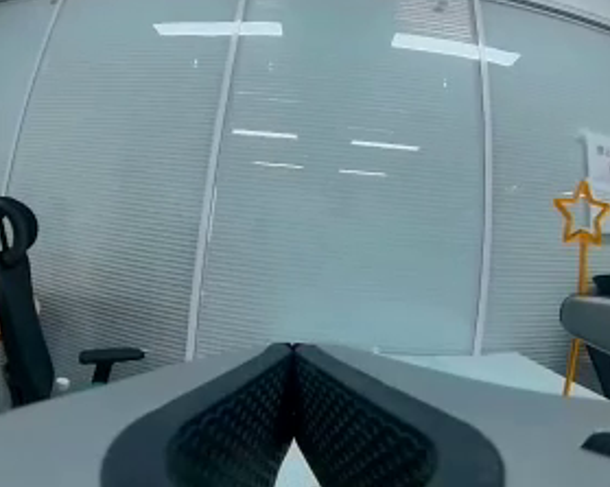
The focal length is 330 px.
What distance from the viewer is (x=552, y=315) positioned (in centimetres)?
124.1

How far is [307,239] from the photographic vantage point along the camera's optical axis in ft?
4.12

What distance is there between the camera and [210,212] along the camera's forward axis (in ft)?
4.15

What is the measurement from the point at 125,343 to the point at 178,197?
0.66 meters

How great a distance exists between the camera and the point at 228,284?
1.26 meters

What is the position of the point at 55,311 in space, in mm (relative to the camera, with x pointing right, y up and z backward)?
(-1111, -344, -1298)

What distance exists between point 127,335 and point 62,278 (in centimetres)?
40.5

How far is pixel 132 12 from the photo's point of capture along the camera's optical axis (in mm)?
1274

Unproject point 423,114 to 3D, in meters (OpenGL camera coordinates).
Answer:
(0.490, 0.518, -1.240)

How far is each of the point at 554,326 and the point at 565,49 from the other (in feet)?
4.39

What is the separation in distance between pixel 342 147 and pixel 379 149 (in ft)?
0.49

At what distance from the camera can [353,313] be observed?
125.4 cm

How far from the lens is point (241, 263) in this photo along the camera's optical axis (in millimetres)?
1263

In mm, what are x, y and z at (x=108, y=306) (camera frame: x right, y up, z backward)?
(-821, -290, -1288)

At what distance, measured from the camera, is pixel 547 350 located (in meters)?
1.24

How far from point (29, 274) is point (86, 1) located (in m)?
1.49

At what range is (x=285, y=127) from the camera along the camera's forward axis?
4.112 feet

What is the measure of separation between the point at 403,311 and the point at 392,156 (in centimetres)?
60.4
